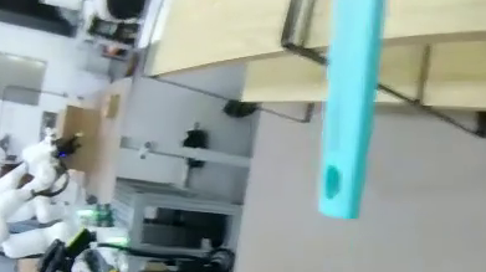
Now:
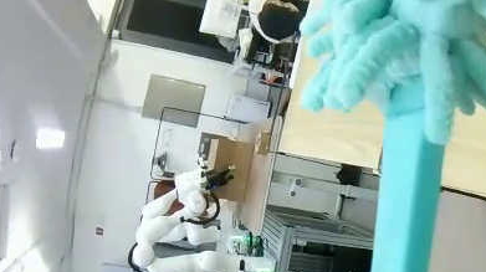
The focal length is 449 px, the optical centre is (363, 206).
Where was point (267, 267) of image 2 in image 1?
[120, 237]
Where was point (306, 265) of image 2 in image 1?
[158, 235]
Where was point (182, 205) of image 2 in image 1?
[32, 177]
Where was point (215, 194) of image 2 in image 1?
[64, 163]
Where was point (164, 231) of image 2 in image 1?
[15, 207]
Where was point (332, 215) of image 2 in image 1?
[179, 185]
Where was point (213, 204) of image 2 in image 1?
[62, 175]
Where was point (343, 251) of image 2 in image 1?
[193, 220]
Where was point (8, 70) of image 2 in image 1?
out of view
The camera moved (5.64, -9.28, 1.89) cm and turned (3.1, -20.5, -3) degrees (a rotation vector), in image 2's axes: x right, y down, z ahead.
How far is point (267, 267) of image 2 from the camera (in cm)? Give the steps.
Match in image 1: (120, 237)
Lens distortion: too large to triangulate
Depth by eye: about 232.5 cm
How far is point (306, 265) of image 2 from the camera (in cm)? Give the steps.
Match in image 1: (158, 235)
Lens distortion: too large to triangulate
Depth by eye: about 275.9 cm
